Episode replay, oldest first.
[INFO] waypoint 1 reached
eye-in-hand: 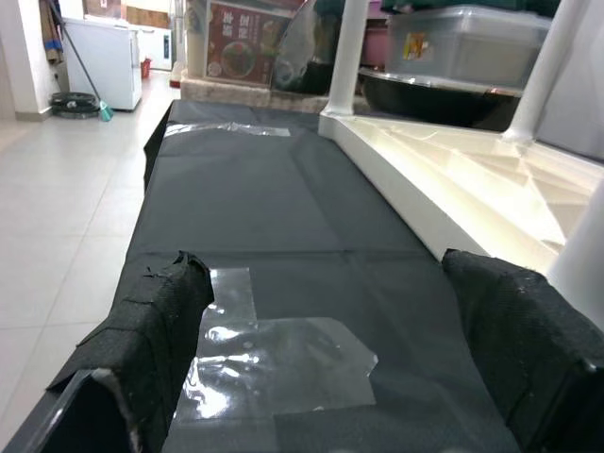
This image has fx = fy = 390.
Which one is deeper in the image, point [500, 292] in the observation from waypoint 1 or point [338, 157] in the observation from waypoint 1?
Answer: Point [338, 157] in the observation from waypoint 1
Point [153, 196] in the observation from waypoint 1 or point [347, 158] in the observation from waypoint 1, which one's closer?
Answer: Point [153, 196] in the observation from waypoint 1
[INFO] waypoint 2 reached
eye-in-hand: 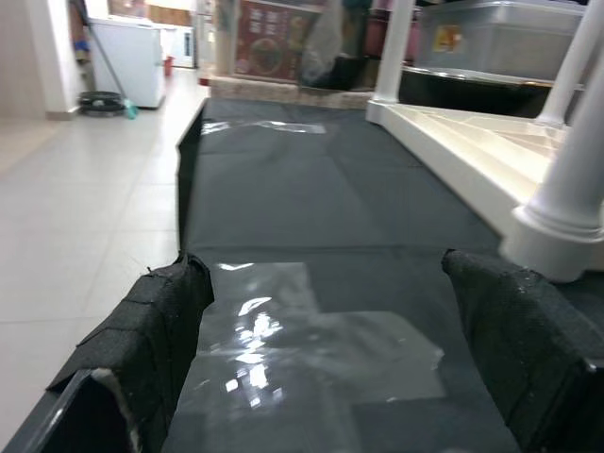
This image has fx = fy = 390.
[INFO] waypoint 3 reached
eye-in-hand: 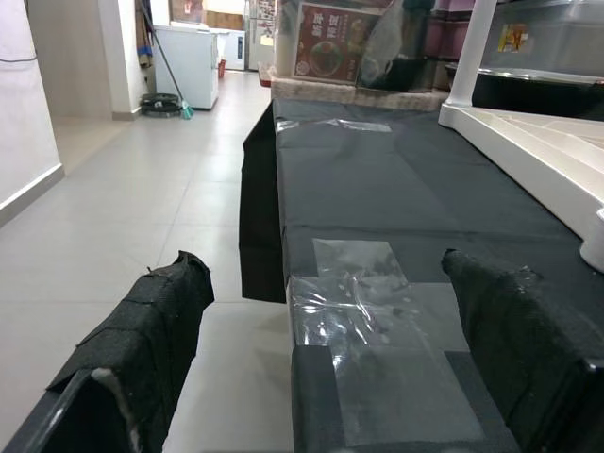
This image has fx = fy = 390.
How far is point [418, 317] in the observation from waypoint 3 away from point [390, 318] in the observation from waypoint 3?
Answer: Approx. 1.6 cm
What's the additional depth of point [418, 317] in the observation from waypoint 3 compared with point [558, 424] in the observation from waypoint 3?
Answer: Approx. 14.3 cm
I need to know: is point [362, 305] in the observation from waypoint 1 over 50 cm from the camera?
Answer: No
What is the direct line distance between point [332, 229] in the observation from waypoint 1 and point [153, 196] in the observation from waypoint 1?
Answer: Approx. 15.2 cm
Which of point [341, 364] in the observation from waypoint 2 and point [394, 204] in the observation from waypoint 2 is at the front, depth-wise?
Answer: Point [341, 364] in the observation from waypoint 2
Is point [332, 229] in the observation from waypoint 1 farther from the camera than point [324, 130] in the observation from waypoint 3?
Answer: No
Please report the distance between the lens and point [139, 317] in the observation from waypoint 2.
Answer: Approx. 7.0 cm
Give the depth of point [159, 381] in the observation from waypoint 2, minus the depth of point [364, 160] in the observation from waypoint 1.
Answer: -37.5 cm
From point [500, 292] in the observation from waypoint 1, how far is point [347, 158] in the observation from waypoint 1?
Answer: Approx. 43.7 cm
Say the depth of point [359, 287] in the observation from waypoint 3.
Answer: Approx. 22.9 cm
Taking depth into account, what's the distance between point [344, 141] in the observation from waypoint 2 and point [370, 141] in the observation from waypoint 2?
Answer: Approx. 4.2 cm
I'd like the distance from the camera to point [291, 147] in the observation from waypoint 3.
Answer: Approx. 47.1 cm
